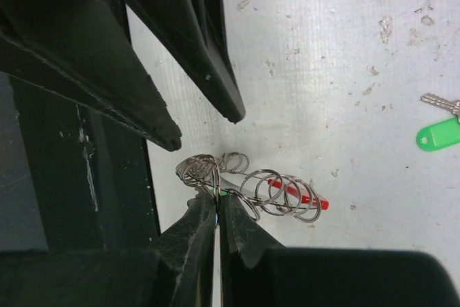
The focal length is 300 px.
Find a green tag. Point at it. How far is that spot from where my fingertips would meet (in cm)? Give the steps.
Where the fingertips would meet: at (217, 199), depth ≈ 14.9 cm
Green tag: at (446, 133), depth ≈ 25.2 cm
Forward = object depth − fingertip depth = 25.2 − 14.9 = 10.3 cm
Right of the fingertips ≈ 19.6 cm
Down from the fingertips ≈ -4.4 cm
Straight-line distance = √(forward² + right² + down²) = √(10.3² + 19.6² + (-4.4)²) = 22.6 cm
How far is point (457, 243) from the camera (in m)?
0.271
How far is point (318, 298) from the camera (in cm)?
3.0
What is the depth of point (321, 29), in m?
0.253
